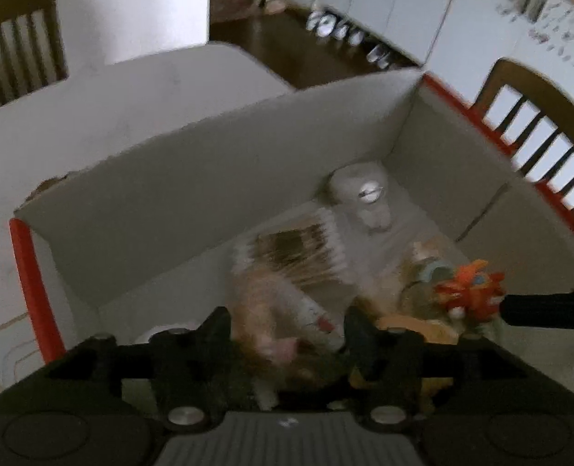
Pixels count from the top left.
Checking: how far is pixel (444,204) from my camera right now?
About 10.6 inches.
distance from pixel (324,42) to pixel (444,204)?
About 86.5 inches.
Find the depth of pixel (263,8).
About 87.7 inches.
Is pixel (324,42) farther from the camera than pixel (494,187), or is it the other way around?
Pixel (324,42).
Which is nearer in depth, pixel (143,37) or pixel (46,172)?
Pixel (46,172).
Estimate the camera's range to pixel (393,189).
About 11.8 inches.
